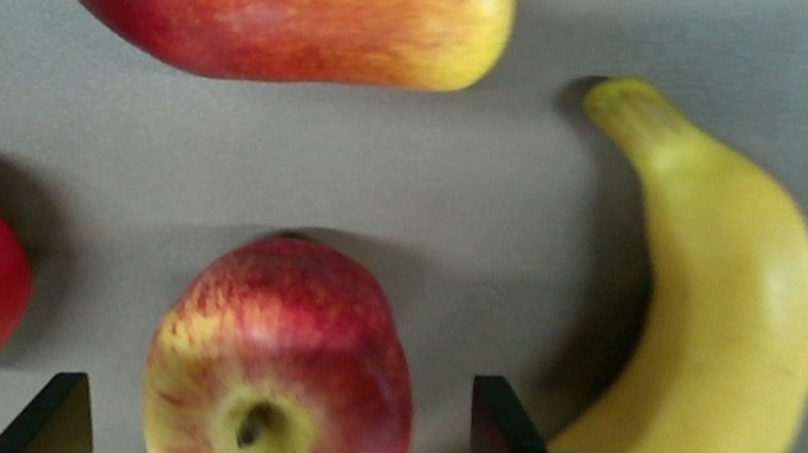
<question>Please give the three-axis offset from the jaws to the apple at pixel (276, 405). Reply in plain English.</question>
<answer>0.0 in to the left, 0.2 in up and 0.4 in back.</answer>
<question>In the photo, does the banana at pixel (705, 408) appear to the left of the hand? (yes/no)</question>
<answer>no</answer>
